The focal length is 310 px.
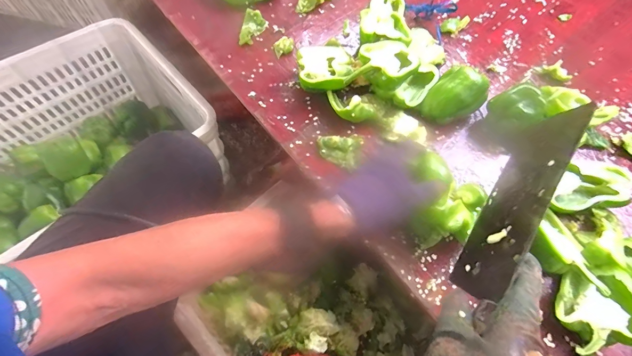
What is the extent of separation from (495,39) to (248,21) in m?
0.447

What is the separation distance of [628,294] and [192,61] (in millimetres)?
1140

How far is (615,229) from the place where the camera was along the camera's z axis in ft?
1.242

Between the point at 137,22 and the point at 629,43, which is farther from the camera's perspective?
the point at 137,22

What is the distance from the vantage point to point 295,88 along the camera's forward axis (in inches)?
19.44

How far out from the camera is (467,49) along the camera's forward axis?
0.549 m

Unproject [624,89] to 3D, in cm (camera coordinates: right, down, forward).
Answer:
(51.4, -14.7, 51.4)

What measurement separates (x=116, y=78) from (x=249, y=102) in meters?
0.438

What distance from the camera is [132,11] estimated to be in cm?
96.1

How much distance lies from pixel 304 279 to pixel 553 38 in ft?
2.042

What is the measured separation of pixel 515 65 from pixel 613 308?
0.395 m

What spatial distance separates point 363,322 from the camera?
48.7 centimetres

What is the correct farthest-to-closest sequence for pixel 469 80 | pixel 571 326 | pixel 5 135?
pixel 5 135, pixel 469 80, pixel 571 326

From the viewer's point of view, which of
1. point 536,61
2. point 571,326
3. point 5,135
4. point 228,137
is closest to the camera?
point 571,326

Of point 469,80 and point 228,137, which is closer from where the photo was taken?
point 469,80

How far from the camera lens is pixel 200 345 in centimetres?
38.5

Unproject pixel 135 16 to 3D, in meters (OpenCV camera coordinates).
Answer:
(-0.569, -0.508, 0.969)

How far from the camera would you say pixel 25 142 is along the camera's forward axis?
0.660m

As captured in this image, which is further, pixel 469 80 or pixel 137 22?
pixel 137 22

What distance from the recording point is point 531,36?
56.8cm

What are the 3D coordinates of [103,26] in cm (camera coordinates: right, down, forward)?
(-41.9, -29.8, 60.8)

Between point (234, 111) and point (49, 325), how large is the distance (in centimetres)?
72.7

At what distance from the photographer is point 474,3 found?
2.007 feet
